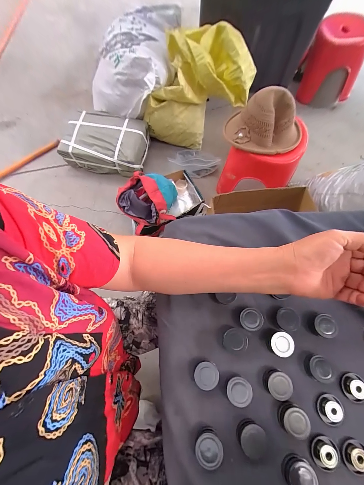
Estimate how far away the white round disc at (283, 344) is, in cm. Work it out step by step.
Opposite edges: (282, 331), (282, 358)
Actual size: about 3.9 cm
Size in the image = 358 - 331 = 27 px
Focal length: about 200 px
Distance from the camera = focal length * actual size / size in the image = 200 * 3.9 / 27 = 28.9 cm
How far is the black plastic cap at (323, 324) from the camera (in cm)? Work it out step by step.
Opposite edges: (312, 326), (337, 326)
Actual size: about 3.7 cm
Size in the image = 337 - 312 = 25 px
Distance from the camera = focal length * actual size / size in the image = 200 * 3.7 / 25 = 29.6 cm
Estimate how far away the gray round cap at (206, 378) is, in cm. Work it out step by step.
Opposite edges: (206, 361), (206, 391)
Actual size: about 4.1 cm
Size in the image = 391 - 361 = 30 px
Distance from the camera = focal length * actual size / size in the image = 200 * 4.1 / 30 = 27.3 cm
